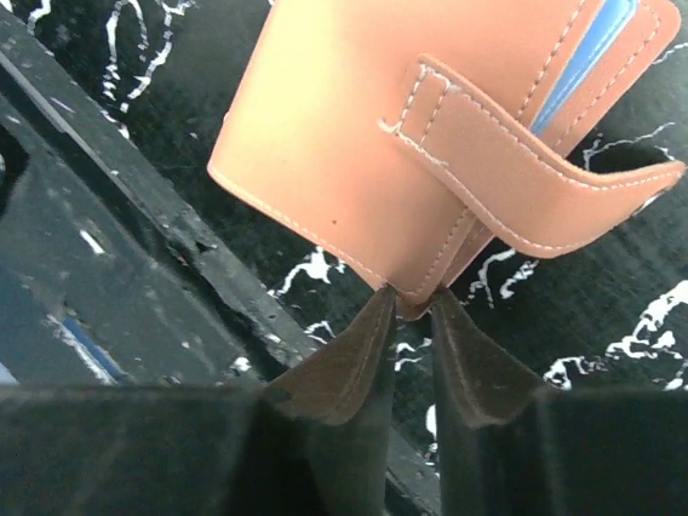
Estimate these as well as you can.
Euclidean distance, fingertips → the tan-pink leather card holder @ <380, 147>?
Estimated at 0.047 metres.

